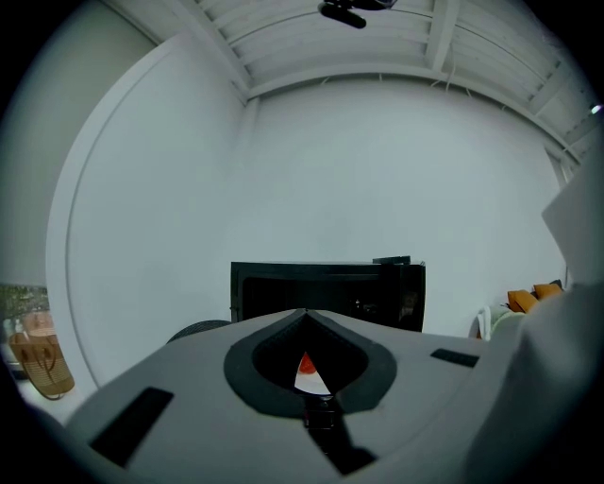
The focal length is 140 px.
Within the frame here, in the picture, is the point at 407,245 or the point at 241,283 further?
the point at 407,245

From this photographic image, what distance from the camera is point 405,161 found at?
0.762 m

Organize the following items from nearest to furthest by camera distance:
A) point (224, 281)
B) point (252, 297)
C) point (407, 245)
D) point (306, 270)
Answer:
point (306, 270) → point (252, 297) → point (407, 245) → point (224, 281)

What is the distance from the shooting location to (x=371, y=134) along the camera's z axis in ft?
2.736

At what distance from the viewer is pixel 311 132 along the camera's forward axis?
935 millimetres

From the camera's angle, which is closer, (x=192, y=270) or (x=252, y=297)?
(x=252, y=297)

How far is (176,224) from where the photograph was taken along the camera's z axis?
2.080 feet

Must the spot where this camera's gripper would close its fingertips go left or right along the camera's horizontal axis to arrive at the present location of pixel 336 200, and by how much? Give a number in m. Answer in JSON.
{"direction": "right", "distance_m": 0.194}

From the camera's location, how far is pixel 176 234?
2.081 ft

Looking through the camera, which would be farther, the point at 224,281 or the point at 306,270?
the point at 224,281

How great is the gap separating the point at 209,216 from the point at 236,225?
0.193 metres

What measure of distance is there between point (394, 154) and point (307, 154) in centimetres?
60.8

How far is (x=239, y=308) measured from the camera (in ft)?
0.970

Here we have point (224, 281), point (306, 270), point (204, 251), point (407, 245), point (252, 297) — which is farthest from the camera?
point (224, 281)

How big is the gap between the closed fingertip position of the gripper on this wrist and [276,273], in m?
0.195

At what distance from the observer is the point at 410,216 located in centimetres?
72.8

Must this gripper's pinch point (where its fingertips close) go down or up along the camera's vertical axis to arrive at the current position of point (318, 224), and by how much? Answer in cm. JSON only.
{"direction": "up", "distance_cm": 14.7}

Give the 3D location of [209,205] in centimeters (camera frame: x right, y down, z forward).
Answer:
(-64.5, -23.7, 86.1)

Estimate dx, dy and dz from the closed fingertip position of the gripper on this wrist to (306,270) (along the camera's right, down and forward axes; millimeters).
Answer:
(-2, 9, 176)

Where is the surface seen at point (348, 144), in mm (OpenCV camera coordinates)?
(318, -671, 862)

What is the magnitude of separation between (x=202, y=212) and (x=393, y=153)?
52.38 inches

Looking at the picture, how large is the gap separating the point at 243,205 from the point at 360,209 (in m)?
0.790

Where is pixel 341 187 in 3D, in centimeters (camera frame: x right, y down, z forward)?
(23.6, -32.7, 84.0)

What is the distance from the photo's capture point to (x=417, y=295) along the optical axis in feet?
0.650

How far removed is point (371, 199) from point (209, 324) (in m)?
1.183

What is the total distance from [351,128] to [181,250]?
1.394 metres

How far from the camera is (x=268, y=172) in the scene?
3.159 feet
